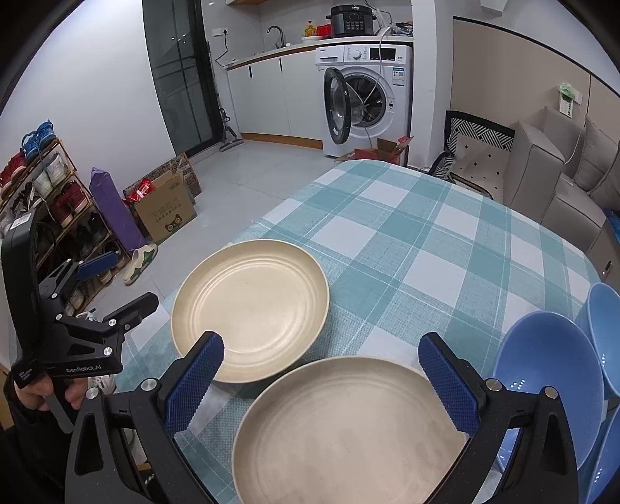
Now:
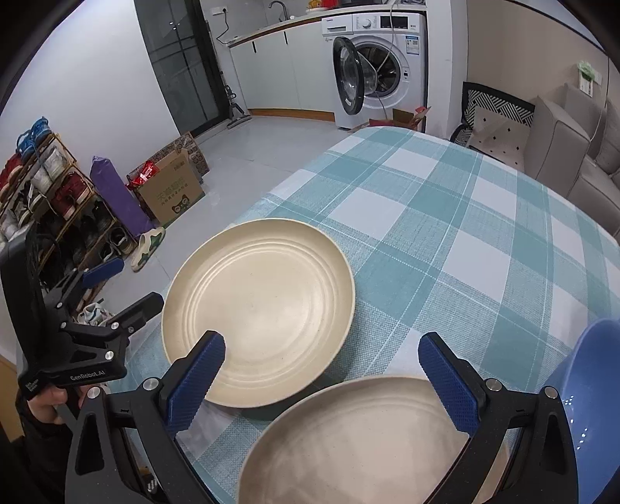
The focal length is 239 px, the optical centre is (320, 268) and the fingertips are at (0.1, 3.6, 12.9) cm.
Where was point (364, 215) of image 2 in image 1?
[340, 238]
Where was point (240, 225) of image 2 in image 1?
[238, 244]
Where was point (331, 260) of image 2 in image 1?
[311, 273]
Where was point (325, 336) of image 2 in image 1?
[305, 331]
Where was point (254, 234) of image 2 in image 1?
[250, 252]
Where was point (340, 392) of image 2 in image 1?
[318, 368]
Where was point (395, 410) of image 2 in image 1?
[364, 387]
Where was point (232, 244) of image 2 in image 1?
[231, 259]
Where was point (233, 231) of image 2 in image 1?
[232, 249]
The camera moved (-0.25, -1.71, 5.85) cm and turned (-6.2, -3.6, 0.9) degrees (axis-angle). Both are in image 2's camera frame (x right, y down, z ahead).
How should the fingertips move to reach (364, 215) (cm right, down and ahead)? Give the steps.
Match in image 1: (340, 238)
Lens distortion: small
With the camera's turn undone = (340, 238) rotated by (6.2, 3.6, -0.9) degrees = (355, 210)
Disparity in x = 355 − 364 = -9 px, too small to triangulate
Depth ≈ 27.6 cm
Right of the camera ≈ 5.3 cm
Down from the camera ≈ -6.3 cm
From the fingertips = (right, down, depth) − fingertips = (5.3, -6.3, 27.6) − (0.1, 3.6, 12.9) = (5.2, -9.9, 14.7) cm
Is that point where the fingertips would close? no
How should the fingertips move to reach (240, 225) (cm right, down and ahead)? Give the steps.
Match in image 1: (238, 244)
Lens distortion: too large to triangulate
Depth ≈ 25.6 cm
Right of the camera ≈ -9.0 cm
Down from the camera ≈ -4.9 cm
From the fingertips = (right, down, depth) − fingertips = (-9.0, -4.9, 25.6) − (0.1, 3.6, 12.9) = (-9.1, -8.5, 12.7) cm
Is that point where the fingertips would close? no
